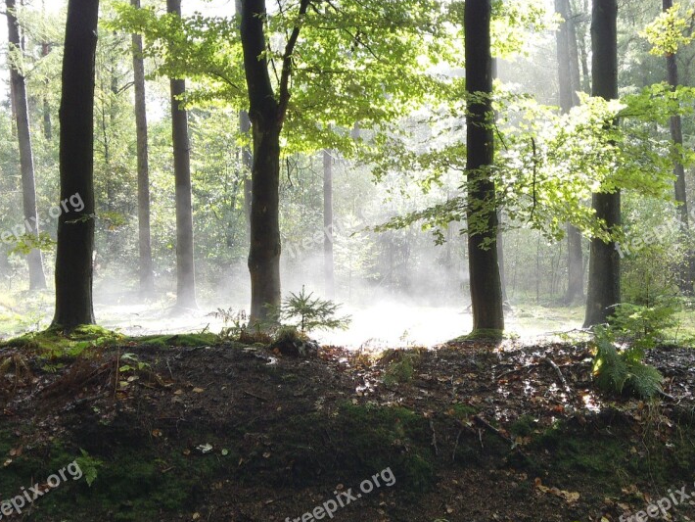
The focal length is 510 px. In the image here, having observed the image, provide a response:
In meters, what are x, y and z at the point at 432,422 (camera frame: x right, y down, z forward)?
(0.64, 1.21, 3.82)

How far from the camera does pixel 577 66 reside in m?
20.0

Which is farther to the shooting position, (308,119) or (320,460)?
(308,119)

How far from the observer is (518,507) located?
3231 millimetres

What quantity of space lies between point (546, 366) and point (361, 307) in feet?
60.8

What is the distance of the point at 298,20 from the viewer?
6.62 m

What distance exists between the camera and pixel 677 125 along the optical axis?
14.6 meters

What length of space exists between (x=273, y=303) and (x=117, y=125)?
1942 cm

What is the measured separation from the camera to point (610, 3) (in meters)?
8.51

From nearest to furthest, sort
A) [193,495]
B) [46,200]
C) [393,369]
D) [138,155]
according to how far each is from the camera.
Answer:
[193,495] → [393,369] → [138,155] → [46,200]

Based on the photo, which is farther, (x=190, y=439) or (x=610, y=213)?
(x=610, y=213)

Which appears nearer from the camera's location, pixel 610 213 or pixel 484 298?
pixel 484 298

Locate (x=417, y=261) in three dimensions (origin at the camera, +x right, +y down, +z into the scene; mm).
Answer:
(4299, 58, 31097)

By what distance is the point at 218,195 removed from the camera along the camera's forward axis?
24958mm

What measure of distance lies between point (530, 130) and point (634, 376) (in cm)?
417

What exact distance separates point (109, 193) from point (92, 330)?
18.4 m

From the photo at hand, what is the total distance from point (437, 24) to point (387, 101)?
1649mm

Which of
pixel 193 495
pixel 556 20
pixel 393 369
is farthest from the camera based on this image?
pixel 556 20

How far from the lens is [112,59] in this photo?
2022 cm

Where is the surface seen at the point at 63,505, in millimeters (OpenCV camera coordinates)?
(-1692, 1457, 3118)

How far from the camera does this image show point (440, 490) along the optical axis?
11.1ft

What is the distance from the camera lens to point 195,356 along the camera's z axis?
15.3 feet

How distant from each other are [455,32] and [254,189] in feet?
12.8
